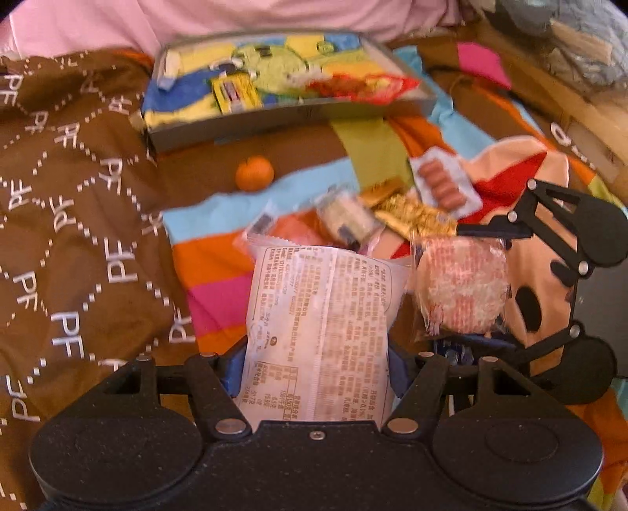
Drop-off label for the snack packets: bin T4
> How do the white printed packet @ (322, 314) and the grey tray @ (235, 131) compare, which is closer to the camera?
The white printed packet
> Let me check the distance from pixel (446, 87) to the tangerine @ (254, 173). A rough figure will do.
33 centimeters
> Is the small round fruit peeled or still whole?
Whole and unpeeled
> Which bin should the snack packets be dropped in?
Bin T4
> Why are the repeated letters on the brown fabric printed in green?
They aren't green; they're white
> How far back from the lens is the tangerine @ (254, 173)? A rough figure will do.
25 centimeters
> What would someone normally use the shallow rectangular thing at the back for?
Holding or carrying items
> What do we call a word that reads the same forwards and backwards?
A word that reads the same both ways is called a palindrome.
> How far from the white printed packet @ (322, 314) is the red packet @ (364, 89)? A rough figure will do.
29 centimeters
